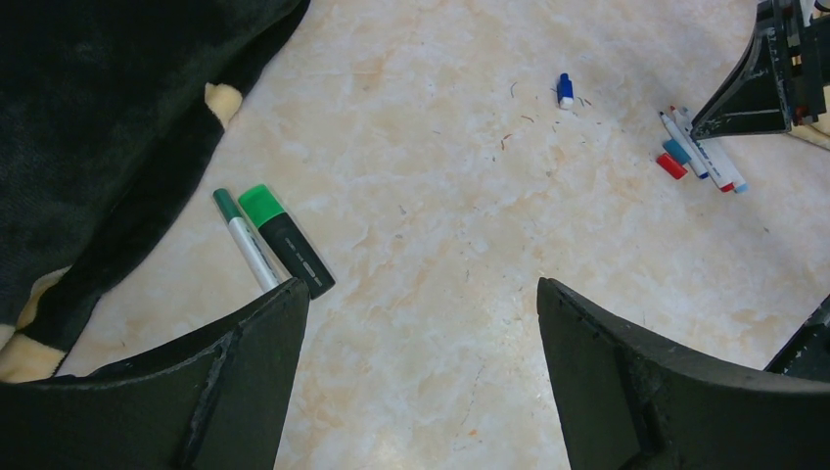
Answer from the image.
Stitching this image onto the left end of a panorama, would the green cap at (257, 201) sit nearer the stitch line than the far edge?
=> no
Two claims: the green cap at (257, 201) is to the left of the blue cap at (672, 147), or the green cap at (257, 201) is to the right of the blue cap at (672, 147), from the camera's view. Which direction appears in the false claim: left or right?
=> right
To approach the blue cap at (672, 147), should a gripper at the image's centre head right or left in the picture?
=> right
